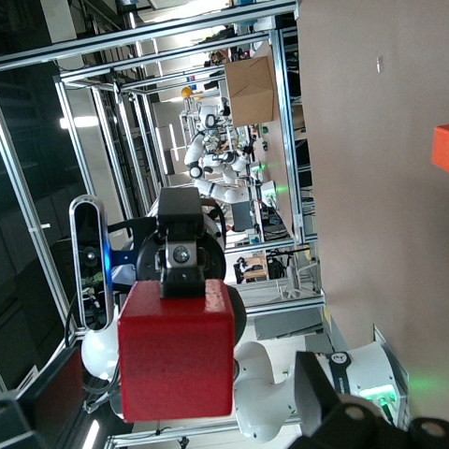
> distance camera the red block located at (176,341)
Roughly 0.180 m
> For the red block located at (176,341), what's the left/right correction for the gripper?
0.008 m to the left
